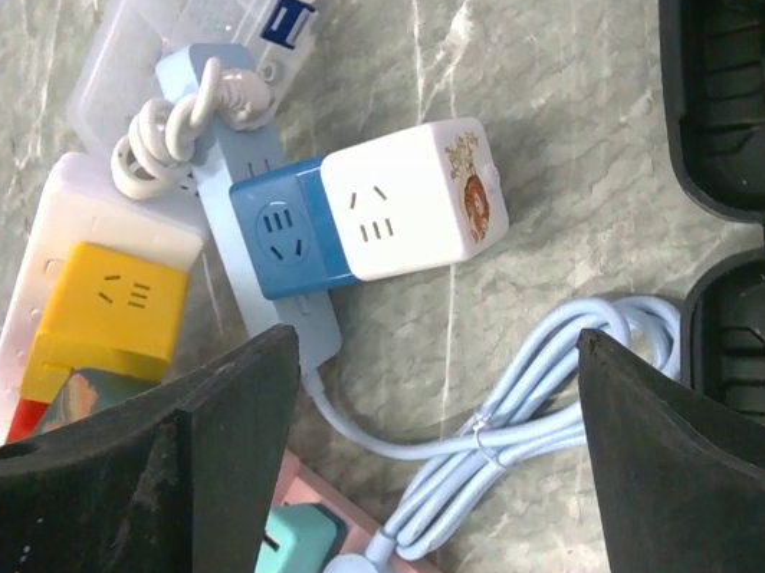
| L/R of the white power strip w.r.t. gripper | Left |
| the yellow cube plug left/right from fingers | 0.162 metres to the left |
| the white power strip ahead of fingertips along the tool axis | 0.131 metres |
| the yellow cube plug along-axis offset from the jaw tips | 0.089 metres |
